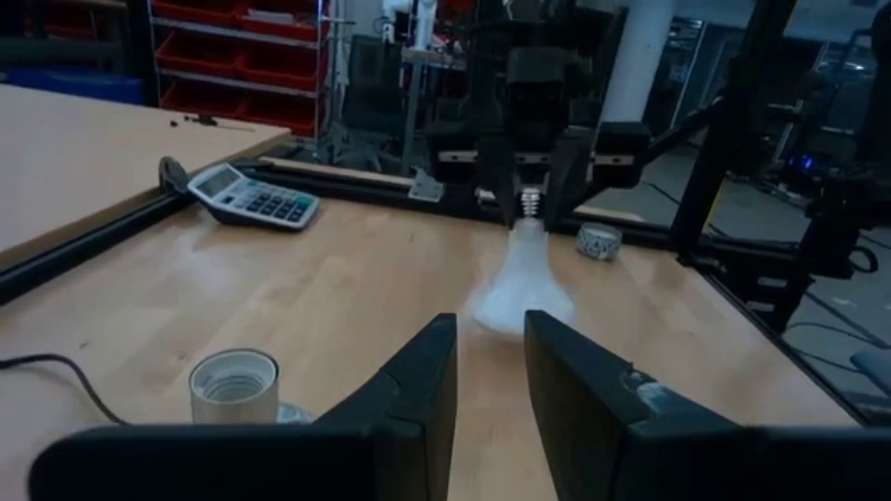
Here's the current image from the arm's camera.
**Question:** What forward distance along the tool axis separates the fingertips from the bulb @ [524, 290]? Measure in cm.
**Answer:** 25.2 cm.

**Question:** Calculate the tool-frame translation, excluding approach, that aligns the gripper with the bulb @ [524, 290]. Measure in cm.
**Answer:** Right 5.3 cm; down 10.3 cm.

